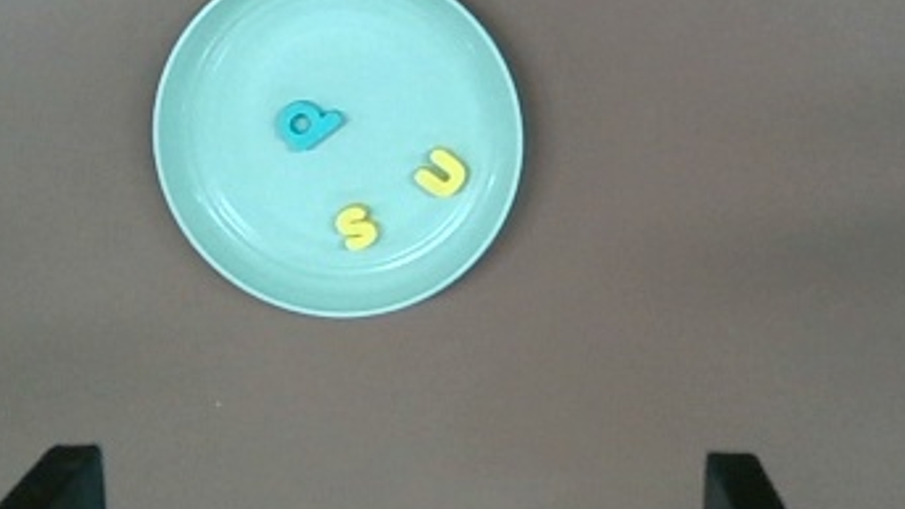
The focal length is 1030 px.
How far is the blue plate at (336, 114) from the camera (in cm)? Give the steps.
Physical size ≈ 19.8 cm
Opposite edges: (154, 135), (521, 135)
Apparent size = 521 - 154 = 367 px
Distance = focal length × physical size / apparent size = 1030 × 19.8 / 367 = 55.6 cm
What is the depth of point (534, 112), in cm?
57.0
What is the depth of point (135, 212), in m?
0.585
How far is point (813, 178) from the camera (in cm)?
57.5
